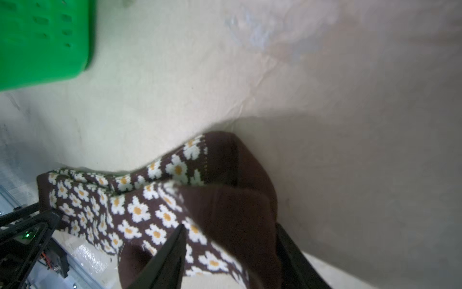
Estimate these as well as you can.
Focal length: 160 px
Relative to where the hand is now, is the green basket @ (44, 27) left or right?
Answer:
left
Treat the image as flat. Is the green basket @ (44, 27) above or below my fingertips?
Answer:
above
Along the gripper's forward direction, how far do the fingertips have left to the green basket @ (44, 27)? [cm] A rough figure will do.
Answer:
5 cm
